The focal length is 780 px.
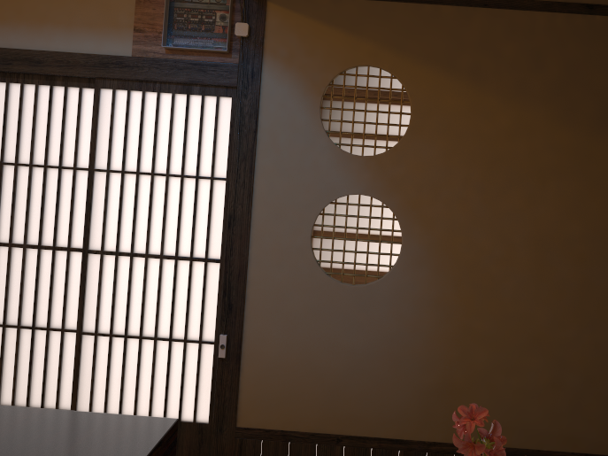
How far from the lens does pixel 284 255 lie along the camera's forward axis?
3.65 m

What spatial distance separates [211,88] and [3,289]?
2962mm

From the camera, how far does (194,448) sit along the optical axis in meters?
3.76

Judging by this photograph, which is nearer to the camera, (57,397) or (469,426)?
(469,426)

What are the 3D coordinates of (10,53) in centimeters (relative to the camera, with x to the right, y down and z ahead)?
(-136, -81, 370)

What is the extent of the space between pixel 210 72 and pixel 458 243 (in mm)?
1391

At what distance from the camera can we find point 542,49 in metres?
3.48

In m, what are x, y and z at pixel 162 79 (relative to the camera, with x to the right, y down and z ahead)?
(-0.65, -0.69, 3.64)

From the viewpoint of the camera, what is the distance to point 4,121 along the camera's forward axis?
378 centimetres

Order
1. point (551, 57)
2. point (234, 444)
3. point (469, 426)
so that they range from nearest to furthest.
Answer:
point (469, 426) < point (551, 57) < point (234, 444)

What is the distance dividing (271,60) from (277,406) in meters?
1.59

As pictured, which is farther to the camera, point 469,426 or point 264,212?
point 264,212

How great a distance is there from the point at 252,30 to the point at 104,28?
69cm

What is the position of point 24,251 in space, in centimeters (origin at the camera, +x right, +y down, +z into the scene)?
(-131, 10, 381)

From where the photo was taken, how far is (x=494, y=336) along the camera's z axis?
358 cm

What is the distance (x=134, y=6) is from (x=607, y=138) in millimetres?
2262

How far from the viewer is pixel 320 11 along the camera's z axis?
356 cm

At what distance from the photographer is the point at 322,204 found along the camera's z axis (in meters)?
3.62

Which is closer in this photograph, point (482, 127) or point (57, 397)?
point (482, 127)

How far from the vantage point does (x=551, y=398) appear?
3.57 meters

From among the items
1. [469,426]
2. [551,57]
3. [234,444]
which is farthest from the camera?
[234,444]

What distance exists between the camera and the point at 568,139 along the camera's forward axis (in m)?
3.49

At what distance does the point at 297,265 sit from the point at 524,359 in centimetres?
112
